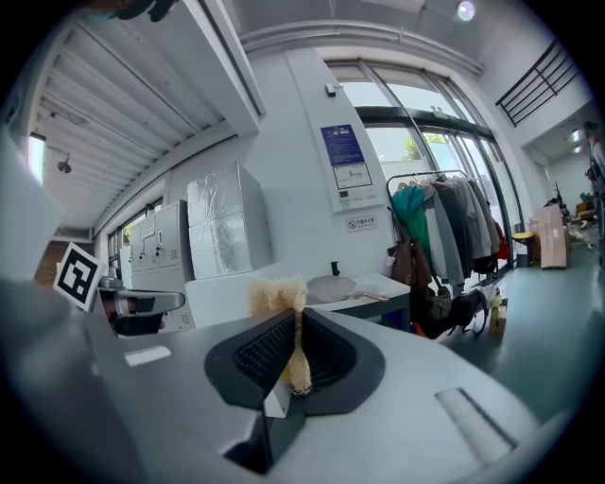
| camera depth of pixel column 383, row 243 | 106.9 centimeters |
| range pixel column 201, row 226 to pixel column 286, row 174 | 80.8 centimeters |
| pixel column 201, row 226 distance from lens | 78.5 centimeters |
| range to pixel column 181, row 161 | 135.3 centimeters |
| straight-line distance pixel column 339, row 233 to pixel column 181, row 161 | 206.4 centimeters |
| depth to pixel column 286, row 174 | 119.5 centimeters |
| depth at pixel column 406, row 214 | 97.8 centimeters |
